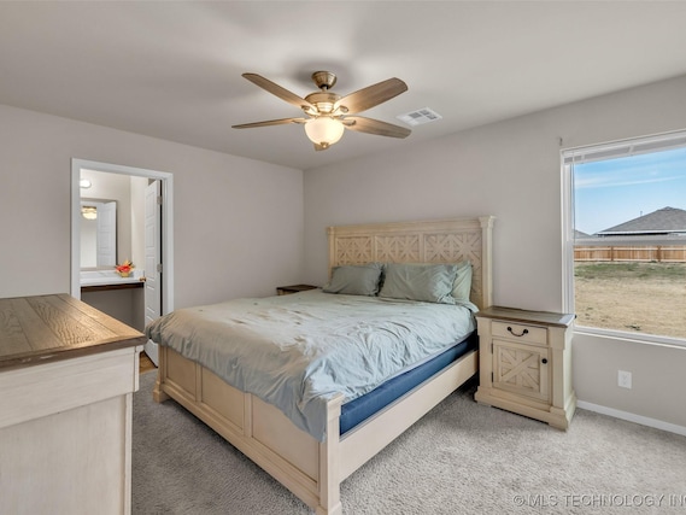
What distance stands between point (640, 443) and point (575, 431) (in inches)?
14.3

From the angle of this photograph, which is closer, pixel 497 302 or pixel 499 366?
pixel 499 366

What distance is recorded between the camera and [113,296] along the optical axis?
15.5 ft

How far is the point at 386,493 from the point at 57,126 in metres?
3.91

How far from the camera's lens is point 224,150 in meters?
3.98

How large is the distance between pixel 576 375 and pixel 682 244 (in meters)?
1.26

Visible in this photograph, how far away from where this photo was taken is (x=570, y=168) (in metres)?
2.82

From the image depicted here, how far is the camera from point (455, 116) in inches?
118

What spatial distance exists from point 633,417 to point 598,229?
1.47m

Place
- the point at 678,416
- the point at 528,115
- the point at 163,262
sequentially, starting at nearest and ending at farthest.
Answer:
the point at 678,416
the point at 528,115
the point at 163,262

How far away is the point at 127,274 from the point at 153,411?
2917 millimetres

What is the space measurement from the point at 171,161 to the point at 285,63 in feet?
7.21

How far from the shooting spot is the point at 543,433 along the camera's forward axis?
231 cm

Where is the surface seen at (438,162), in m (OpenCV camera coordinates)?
(1.05, -1.05, 3.59)

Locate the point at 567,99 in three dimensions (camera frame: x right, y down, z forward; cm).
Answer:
(183, -129, 265)

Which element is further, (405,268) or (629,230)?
(405,268)

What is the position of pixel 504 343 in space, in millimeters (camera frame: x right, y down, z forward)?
(1330, 703, 2679)

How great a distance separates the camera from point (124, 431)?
99 cm

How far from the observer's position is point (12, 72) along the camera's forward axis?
7.36 feet

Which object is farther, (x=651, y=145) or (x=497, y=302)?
(x=497, y=302)

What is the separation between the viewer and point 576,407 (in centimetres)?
268

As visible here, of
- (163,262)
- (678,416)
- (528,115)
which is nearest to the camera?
(678,416)

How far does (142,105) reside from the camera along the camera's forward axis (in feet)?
9.03
